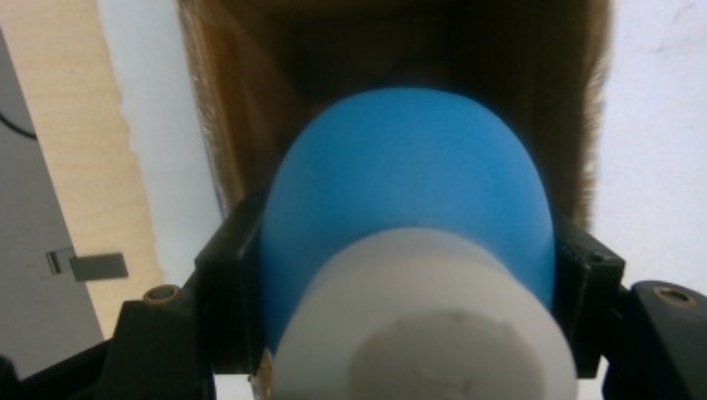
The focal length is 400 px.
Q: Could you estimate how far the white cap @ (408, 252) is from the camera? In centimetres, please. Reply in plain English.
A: Somewhere near 6.0 centimeters.
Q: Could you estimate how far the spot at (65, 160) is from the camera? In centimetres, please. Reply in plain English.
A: Somewhere near 27.5 centimeters.
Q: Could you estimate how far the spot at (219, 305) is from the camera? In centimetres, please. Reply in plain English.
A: Somewhere near 7.6 centimeters.
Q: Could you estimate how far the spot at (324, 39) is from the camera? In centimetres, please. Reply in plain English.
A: Somewhere near 24.3 centimeters.
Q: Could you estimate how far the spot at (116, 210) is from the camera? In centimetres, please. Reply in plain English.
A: Somewhere near 28.3 centimeters.
